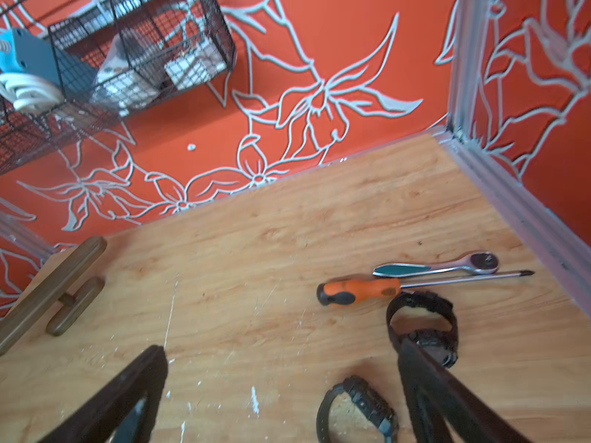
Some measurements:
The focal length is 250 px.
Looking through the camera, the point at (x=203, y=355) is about 374 millimeters away.
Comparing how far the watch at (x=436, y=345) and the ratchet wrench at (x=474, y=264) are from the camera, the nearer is the watch.
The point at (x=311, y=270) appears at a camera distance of 411 millimeters.
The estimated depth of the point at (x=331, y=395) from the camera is 278 millimeters.
